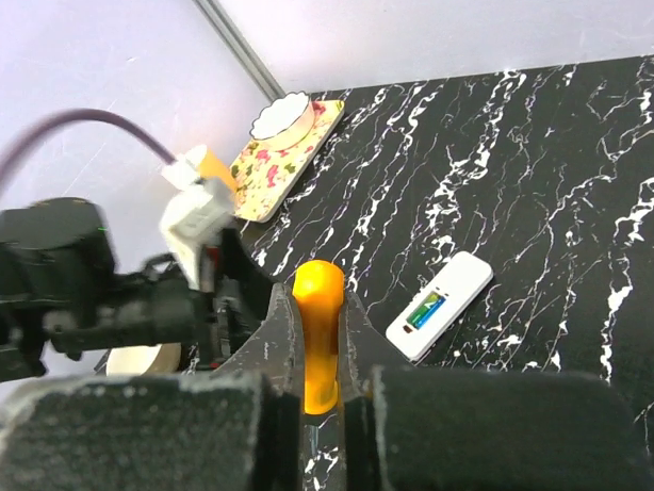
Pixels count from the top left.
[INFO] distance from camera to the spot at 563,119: 0.524 m
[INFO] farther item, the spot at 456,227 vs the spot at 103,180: The spot at 103,180
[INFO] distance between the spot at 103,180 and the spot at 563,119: 0.741 m
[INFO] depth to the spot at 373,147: 0.695 m
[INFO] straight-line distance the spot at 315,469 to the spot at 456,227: 0.319 m
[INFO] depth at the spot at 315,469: 0.429 m
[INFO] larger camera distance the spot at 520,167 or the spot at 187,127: The spot at 187,127
